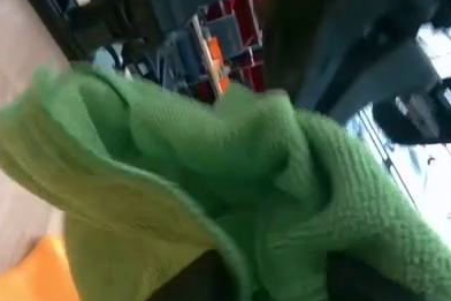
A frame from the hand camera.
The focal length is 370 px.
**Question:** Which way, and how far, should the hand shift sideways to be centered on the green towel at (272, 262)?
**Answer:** left by 0.1 centimeters

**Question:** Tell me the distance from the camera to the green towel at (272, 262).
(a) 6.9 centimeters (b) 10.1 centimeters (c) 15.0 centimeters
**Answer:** b

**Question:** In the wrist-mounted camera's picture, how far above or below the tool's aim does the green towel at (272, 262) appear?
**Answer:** up by 0.4 centimeters

